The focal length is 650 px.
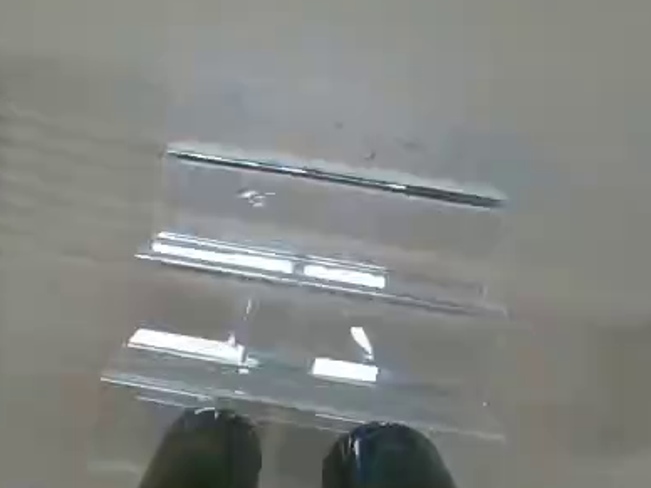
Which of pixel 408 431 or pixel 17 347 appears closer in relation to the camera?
pixel 408 431

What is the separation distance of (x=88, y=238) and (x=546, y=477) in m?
0.477

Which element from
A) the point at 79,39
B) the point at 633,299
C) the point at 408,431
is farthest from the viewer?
the point at 633,299

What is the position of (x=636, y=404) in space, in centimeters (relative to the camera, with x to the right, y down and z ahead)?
(28.1, 14.7, 60.9)

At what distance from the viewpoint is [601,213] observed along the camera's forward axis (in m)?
0.589

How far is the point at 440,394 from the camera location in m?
0.599

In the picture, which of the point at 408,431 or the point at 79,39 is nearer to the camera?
the point at 408,431

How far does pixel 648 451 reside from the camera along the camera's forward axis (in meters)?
0.614

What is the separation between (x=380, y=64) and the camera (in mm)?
567

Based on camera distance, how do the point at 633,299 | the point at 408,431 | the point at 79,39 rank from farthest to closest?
the point at 633,299 > the point at 79,39 > the point at 408,431

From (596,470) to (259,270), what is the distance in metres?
0.364

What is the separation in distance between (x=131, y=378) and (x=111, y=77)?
0.268 m

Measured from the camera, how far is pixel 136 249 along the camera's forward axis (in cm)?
57.1

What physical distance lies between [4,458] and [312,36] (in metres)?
0.485

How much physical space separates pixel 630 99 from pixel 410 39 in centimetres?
19.0

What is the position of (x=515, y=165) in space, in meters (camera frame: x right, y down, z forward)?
(0.160, -0.066, 0.582)

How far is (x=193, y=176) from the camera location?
56.8 centimetres

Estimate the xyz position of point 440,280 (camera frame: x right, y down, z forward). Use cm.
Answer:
(10.0, 3.4, 58.8)

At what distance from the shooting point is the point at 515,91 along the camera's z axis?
57.5 cm

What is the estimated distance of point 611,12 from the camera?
573 mm

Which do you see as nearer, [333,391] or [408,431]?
[408,431]

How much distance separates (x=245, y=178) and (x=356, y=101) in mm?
114

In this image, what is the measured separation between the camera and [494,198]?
1.914 ft
